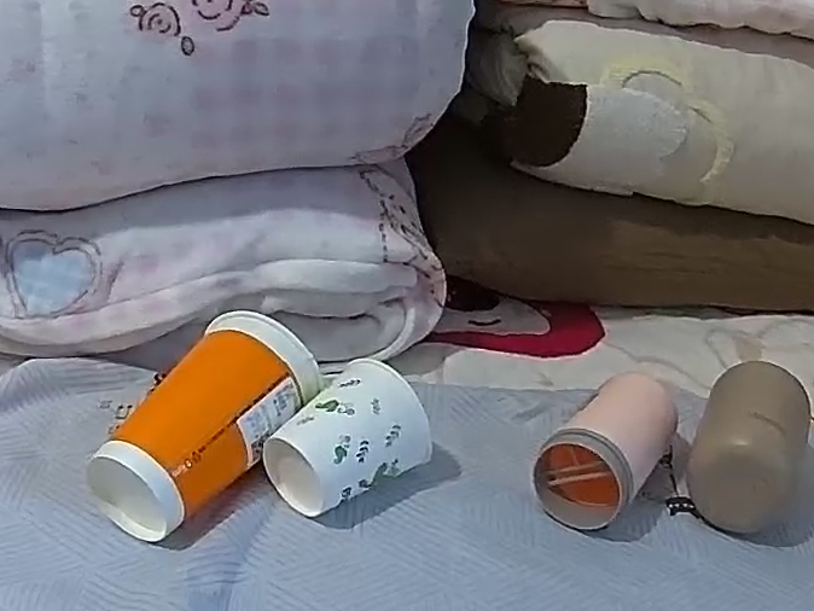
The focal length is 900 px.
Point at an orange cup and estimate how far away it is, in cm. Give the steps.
Location: (201, 428)
Opposite edges: (116, 524), (289, 330)
Apparent span = sqrt((289 - 116)^2 + (524 - 330)^2) = 260 px
True span ≈ 15.3 cm
Depth = focal length * true span / apparent span = 900 * 15.3 / 260 = 53.0 cm
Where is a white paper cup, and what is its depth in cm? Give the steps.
Location: (361, 434)
Opposite edges: (267, 474), (417, 398)
Apparent span = sqrt((417 - 267)^2 + (474 - 398)^2) = 168 px
True span ≈ 9.7 cm
Depth = focal length * true span / apparent span = 900 * 9.7 / 168 = 52.0 cm
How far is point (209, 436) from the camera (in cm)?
49.2
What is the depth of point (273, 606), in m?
0.465
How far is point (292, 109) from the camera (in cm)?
55.0
